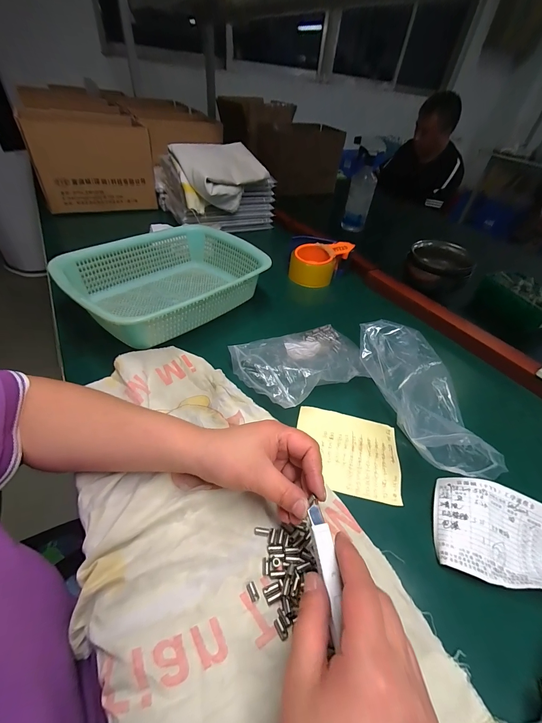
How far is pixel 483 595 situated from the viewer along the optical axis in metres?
0.244

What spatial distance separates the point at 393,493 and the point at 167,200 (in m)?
0.888

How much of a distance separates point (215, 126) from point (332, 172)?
43.5 cm

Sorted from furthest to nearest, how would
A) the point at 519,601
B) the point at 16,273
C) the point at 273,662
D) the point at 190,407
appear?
the point at 16,273, the point at 190,407, the point at 519,601, the point at 273,662

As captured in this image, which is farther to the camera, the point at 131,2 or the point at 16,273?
the point at 16,273

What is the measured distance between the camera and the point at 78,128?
0.674 m

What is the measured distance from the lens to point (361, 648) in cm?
15.0

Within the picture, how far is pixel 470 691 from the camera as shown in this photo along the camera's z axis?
20.6cm

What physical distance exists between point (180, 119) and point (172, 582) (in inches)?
44.72

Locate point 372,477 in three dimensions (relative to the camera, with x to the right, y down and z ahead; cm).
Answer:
(11.0, 12.6, 31.5)

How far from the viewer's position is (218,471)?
0.243 metres

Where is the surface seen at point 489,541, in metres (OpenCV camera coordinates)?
(0.200, 0.165, 0.265)

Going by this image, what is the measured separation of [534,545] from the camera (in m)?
0.276

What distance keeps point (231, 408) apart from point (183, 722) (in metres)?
0.248

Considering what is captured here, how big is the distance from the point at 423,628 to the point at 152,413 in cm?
28.8

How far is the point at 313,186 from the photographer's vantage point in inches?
43.89

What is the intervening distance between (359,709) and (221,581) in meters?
0.131

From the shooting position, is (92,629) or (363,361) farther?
(363,361)

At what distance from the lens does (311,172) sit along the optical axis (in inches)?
43.36

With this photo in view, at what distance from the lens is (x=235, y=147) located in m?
0.708

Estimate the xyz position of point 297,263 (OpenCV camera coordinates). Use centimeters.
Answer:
(5.5, -20.5, 60.7)

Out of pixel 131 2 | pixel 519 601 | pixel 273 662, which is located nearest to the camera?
pixel 273 662

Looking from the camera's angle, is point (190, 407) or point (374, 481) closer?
point (374, 481)
